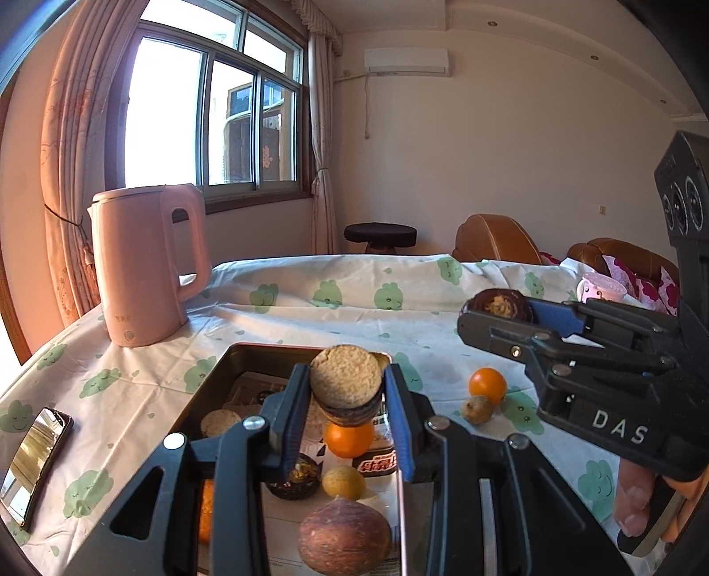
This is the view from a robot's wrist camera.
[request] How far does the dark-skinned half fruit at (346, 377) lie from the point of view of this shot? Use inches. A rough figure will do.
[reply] approximately 4 inches
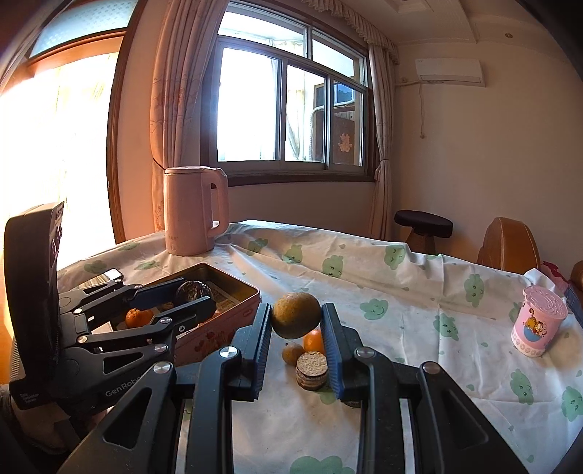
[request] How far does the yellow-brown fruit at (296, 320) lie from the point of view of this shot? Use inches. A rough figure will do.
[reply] approximately 4 inches
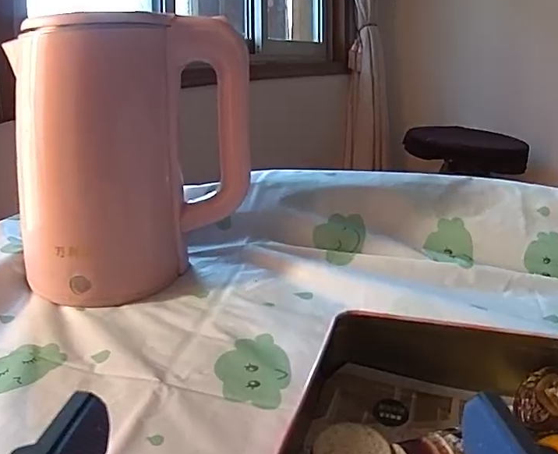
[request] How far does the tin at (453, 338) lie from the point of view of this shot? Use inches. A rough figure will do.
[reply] approximately 9 inches
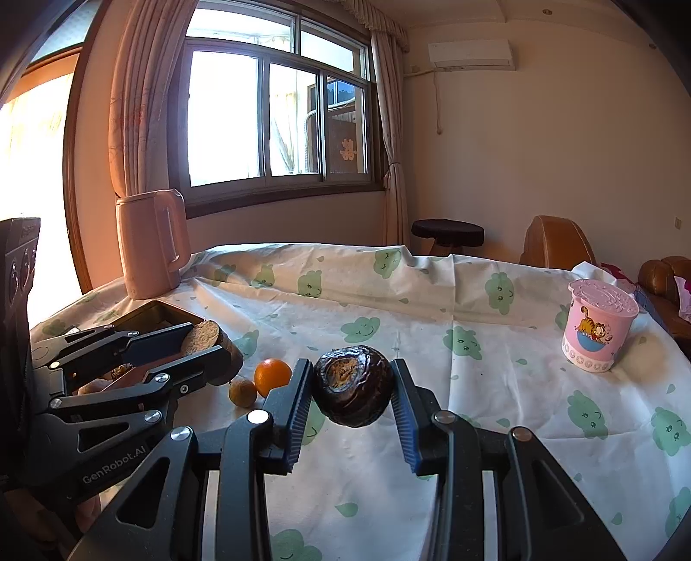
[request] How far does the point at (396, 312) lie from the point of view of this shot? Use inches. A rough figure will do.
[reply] approximately 14 inches
